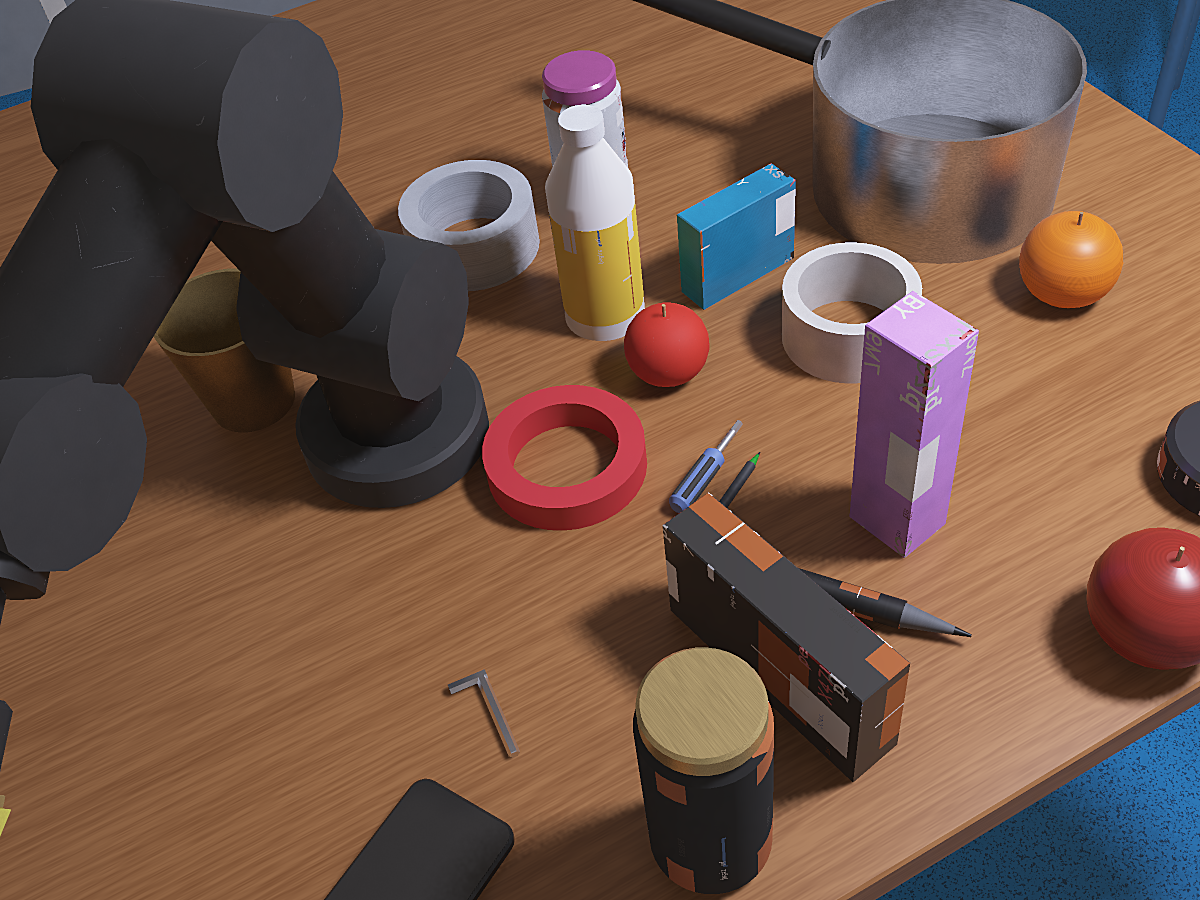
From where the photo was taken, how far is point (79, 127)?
614 mm

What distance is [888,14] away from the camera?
1044mm

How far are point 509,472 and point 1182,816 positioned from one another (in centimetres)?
117.7

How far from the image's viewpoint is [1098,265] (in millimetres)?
905

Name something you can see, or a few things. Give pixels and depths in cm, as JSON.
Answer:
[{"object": "screwdriver", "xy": [701, 473], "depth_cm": 86.0}]

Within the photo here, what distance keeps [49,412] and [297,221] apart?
0.499ft

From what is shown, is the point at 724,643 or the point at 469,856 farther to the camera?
the point at 724,643

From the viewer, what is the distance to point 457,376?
3.004 ft

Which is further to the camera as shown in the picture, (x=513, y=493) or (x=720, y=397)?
(x=720, y=397)

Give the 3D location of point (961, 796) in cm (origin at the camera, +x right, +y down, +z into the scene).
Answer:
(19.9, 19.1, 71.2)

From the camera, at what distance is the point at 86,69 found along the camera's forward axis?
1.985 feet

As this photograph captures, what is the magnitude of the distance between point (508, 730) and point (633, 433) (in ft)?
0.742

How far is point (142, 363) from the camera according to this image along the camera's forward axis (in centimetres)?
100.8

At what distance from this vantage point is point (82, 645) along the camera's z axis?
836 millimetres

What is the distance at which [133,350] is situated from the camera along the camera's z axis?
0.646 m

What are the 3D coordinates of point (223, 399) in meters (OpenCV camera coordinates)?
(-0.266, -0.036, 0.913)

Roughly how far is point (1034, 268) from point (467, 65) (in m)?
0.594
